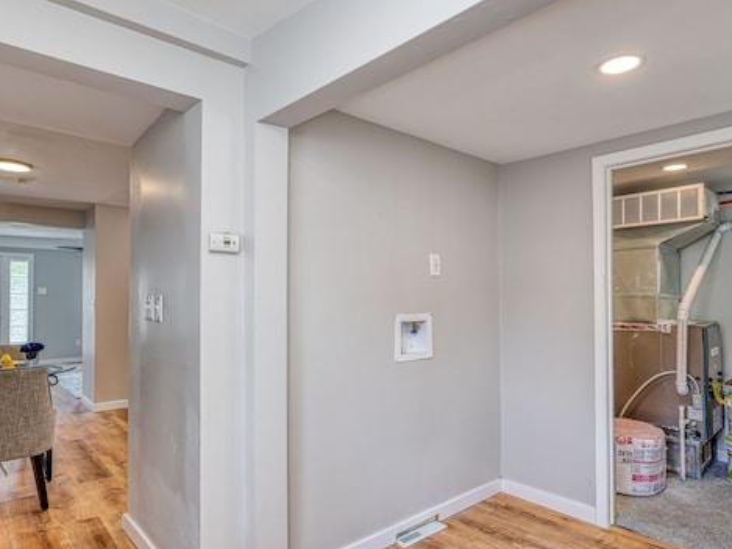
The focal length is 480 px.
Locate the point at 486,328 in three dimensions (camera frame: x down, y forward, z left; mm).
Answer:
(357, 3120, -789)

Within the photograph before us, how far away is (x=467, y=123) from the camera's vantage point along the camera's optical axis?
2.50m

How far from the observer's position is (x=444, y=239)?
287cm

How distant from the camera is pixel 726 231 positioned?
3785mm

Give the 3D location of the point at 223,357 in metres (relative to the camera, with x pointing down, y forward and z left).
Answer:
(0.34, 1.95, 0.58)

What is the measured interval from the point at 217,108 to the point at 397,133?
39.7 inches

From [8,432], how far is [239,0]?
2.81 m

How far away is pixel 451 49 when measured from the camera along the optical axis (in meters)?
1.44

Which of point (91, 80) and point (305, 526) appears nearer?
point (91, 80)

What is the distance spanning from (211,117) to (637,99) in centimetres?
186

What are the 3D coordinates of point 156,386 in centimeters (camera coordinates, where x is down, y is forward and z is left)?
(55, 234, 102)

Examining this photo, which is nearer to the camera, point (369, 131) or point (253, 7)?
point (253, 7)

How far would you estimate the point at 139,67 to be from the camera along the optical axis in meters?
1.77

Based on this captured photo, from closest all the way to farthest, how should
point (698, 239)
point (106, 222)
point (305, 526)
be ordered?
point (305, 526) < point (698, 239) < point (106, 222)

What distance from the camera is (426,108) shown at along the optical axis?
90.7 inches

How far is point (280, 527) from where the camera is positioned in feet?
6.50

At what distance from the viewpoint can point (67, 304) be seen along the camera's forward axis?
9454mm

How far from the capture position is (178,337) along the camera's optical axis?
6.88 feet

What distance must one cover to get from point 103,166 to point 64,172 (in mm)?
434

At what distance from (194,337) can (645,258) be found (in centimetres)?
329

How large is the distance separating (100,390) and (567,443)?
491 cm

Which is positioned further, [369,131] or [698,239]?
[698,239]

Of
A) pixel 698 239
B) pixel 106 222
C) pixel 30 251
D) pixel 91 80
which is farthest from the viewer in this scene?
pixel 30 251
